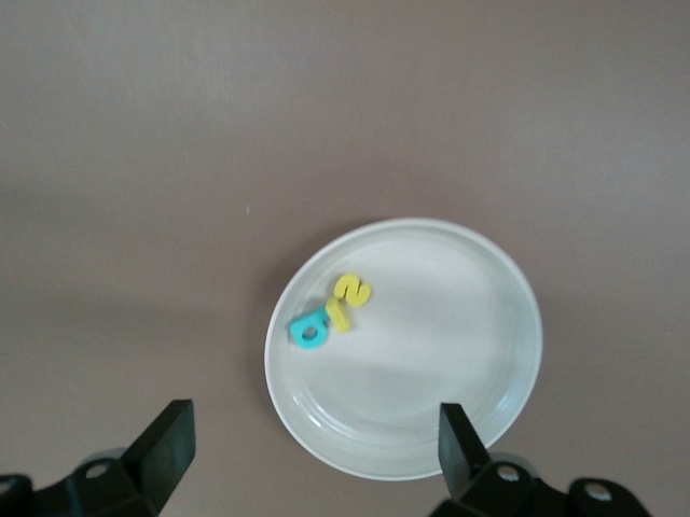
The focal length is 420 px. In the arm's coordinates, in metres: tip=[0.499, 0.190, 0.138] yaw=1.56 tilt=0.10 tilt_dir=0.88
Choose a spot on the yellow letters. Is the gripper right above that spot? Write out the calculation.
Yellow letters: at (347, 299)
Going straight down, the gripper lands at: (315, 310)
Offset right in the picture ≈ 0.024 m
Offset up in the picture ≈ 0.007 m
Picture right, in the arm's axes = (cos(yaw), sin(yaw)) = (cos(1.56), sin(1.56)) = (0.011, 1.000)
Picture up, in the arm's axes = (-sin(yaw), cos(yaw)) = (-1.000, 0.011)
Move = offset right × picture right + offset up × picture up = 0.024 × (0.011, 1.000) + 0.007 × (-1.000, 0.011) = (-0.007, 0.024) m
New position = tip + move = (0.499, 0.190) + (-0.007, 0.024) = (0.492, 0.214) m
Length of the move = √((-0.007)² + 0.024²) = 0.025 m
Lined up (within 0.02 m)? 0.025 ≥ 0.02, so no
